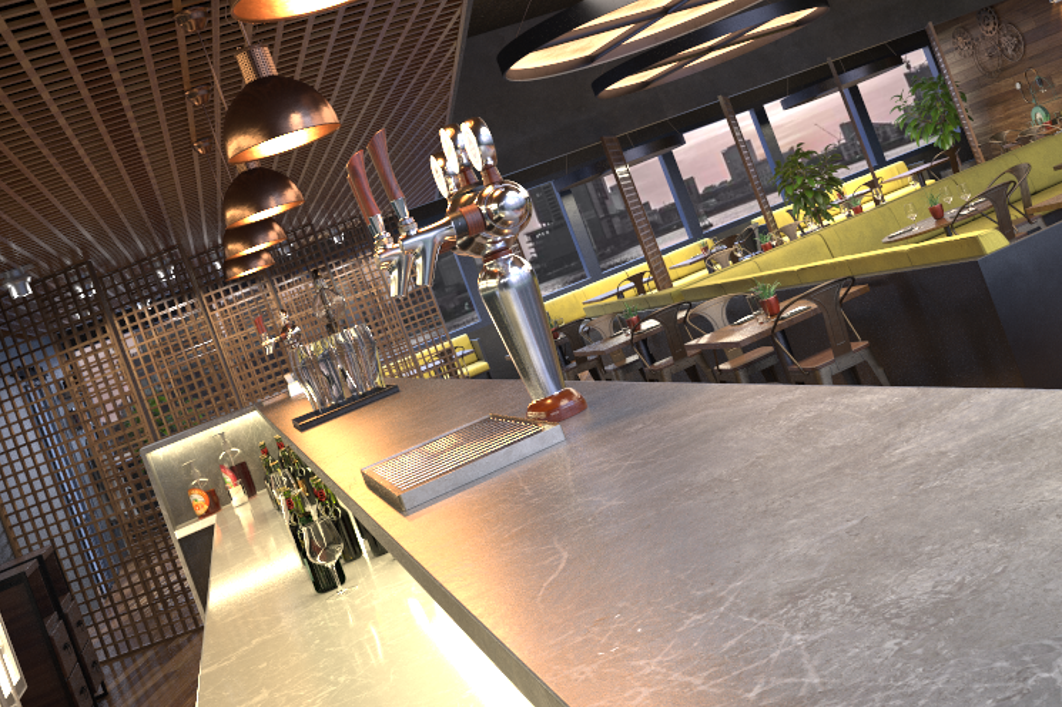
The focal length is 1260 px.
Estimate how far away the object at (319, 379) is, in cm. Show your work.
Edges: (299, 340), (328, 407)
True size: about 20.0 cm
Size in pixels = sqrt((328 - 299)^2 + (407 - 340)^2) = 73 px
Distance = focal length * true size / size in pixels = 1260 * 20.0 / 73 = 345.2 cm
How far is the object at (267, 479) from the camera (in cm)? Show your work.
Edges: (265, 448), (275, 508)
True size: about 28.2 cm
Size in pixels = sqrt((275 - 265)^2 + (508 - 448)^2) = 61 px
Distance = focal length * true size / size in pixels = 1260 * 28.2 / 61 = 582.5 cm
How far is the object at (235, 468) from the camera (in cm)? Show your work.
Edges: (222, 432), (251, 497)
True size: about 38.5 cm
Size in pixels = sqrt((251 - 222)^2 + (497 - 432)^2) = 71 px
Distance = focal length * true size / size in pixels = 1260 * 38.5 / 71 = 683.2 cm
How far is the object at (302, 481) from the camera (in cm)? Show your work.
Edges: (289, 450), (315, 505)
True size: about 26.7 cm
Size in pixels = sqrt((315 - 289)^2 + (505 - 450)^2) = 61 px
Distance = focal length * true size / size in pixels = 1260 * 26.7 / 61 = 551.5 cm
